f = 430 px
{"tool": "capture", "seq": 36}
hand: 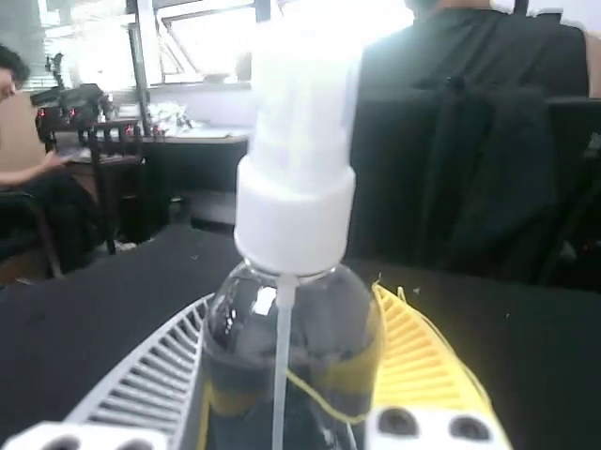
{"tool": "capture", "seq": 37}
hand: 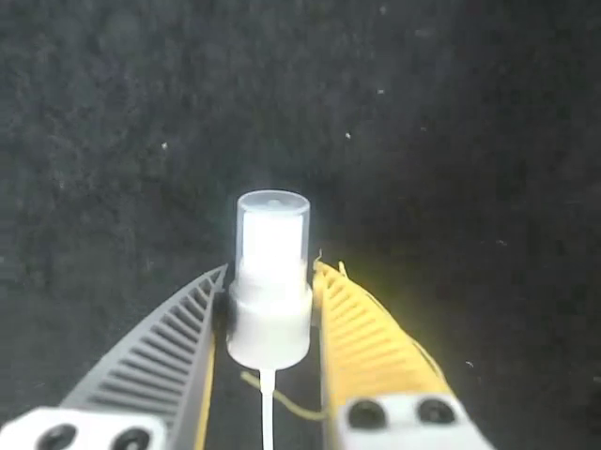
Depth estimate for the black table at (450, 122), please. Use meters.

About 0.11 meters

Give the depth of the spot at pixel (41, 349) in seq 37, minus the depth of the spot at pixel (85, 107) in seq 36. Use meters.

-1.85 meters

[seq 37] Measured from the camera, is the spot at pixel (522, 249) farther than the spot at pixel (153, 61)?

Yes

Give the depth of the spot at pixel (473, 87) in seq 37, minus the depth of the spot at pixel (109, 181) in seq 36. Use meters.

-2.04 meters

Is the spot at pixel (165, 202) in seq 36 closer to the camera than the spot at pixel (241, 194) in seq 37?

No

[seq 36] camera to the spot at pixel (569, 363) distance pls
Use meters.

About 0.30 meters

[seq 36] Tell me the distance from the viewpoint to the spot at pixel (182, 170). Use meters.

About 2.14 meters

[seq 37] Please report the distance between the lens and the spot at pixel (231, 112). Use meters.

About 0.11 meters

